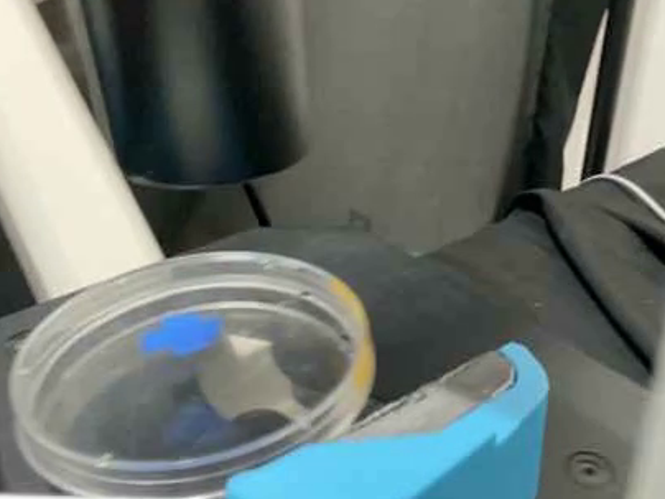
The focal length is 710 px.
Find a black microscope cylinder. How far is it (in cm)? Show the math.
Location: (185, 25)
Edges: (88, 35), (300, 23)
Span in the image = sqrt((300 - 88)^2 + (35 - 23)^2) = 212 px
Actual span: about 4.2 cm
Depth = focal length * actual span / span in the image = 710 * 4.2 / 212 = 14.1 cm
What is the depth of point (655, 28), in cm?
92.5
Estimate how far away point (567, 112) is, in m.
1.005
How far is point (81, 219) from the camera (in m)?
0.279
